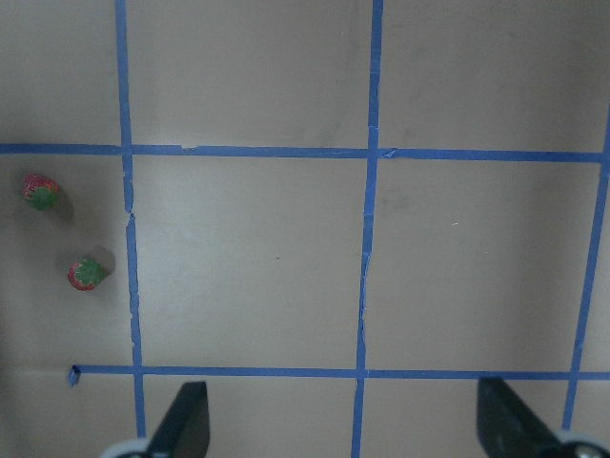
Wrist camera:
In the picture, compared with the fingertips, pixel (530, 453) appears lower.
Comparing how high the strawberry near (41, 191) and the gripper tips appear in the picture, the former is higher.
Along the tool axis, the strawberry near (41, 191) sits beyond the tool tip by 0.266 m.
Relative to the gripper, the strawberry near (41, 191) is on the left.
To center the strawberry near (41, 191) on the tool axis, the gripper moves 0.267 m to the left and 0.068 m up.
